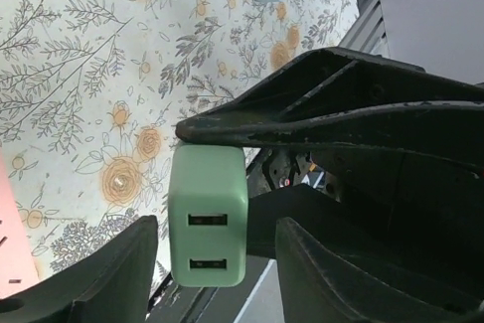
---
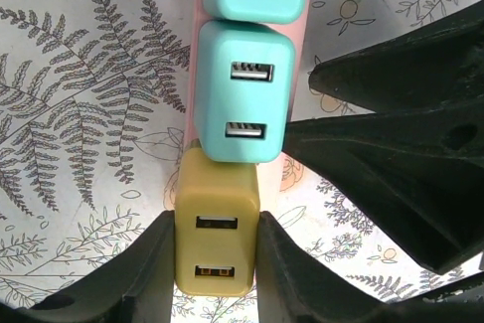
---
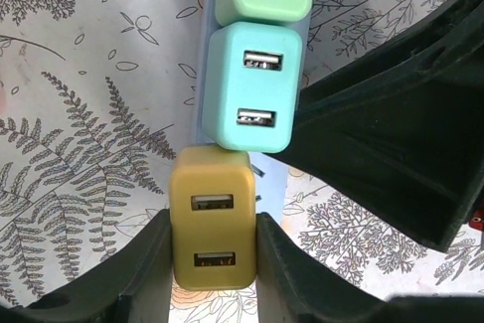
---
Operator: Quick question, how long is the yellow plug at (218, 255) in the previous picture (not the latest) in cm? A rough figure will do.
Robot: Around 4cm.
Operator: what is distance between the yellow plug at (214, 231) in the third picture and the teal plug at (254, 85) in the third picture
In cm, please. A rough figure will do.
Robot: Around 5cm.
